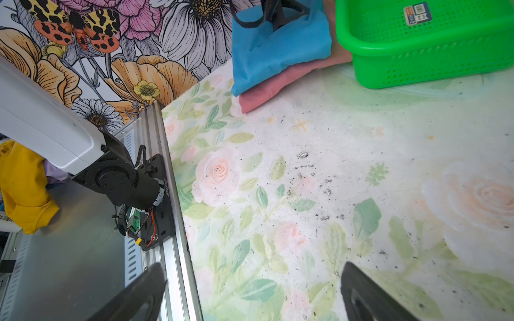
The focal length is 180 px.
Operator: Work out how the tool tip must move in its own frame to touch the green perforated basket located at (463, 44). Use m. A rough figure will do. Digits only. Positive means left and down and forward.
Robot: [-0.24, -0.12, +0.18]
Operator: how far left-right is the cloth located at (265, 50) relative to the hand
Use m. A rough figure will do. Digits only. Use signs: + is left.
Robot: -0.03
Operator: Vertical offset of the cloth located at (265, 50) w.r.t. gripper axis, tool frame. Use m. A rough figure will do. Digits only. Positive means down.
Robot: -0.12
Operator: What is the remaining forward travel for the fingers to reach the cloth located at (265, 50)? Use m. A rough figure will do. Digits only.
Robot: 0.30
